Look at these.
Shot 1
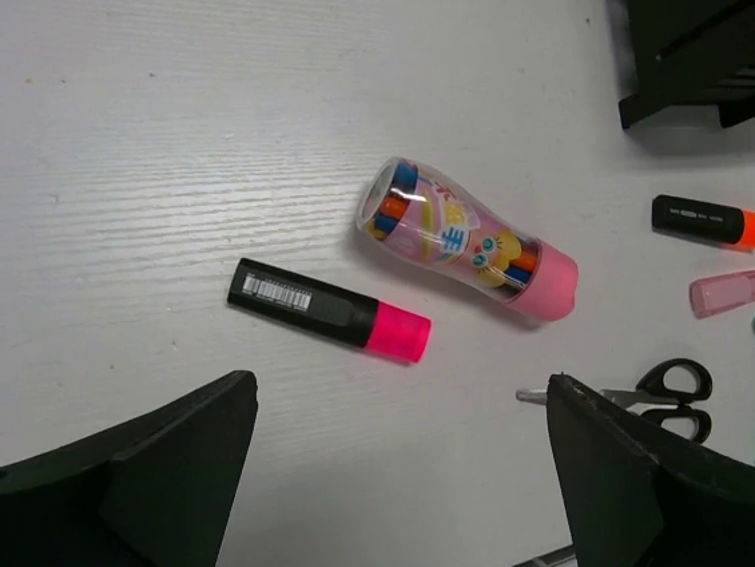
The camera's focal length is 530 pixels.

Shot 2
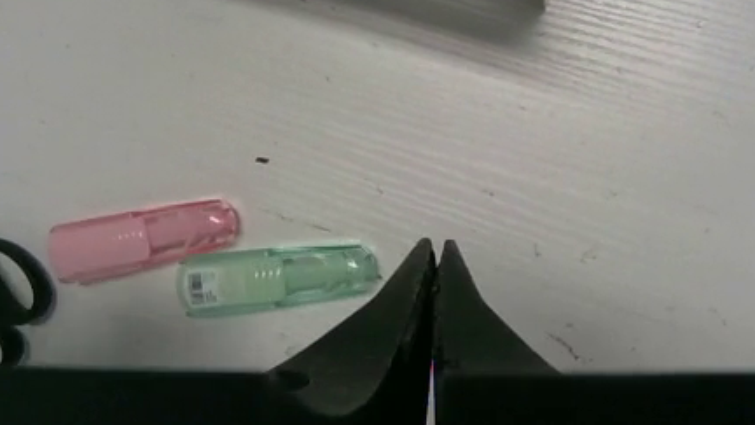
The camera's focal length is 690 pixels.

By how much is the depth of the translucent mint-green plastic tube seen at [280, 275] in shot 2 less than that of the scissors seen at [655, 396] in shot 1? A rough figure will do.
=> 7 centimetres
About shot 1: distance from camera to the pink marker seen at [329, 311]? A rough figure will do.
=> approximately 26 centimetres
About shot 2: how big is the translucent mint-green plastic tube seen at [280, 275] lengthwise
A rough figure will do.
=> approximately 9 centimetres
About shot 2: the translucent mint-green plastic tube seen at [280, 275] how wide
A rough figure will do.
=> approximately 3 centimetres
